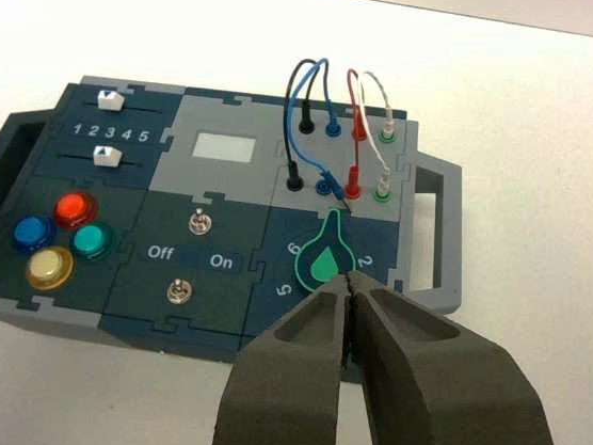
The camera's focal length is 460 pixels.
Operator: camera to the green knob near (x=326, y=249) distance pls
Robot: 30.4cm
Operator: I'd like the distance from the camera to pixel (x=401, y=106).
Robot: 49.4cm
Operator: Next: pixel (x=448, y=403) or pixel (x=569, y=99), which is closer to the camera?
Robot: pixel (x=448, y=403)
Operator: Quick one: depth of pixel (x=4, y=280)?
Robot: 33.4cm
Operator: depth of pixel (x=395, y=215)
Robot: 33.6cm
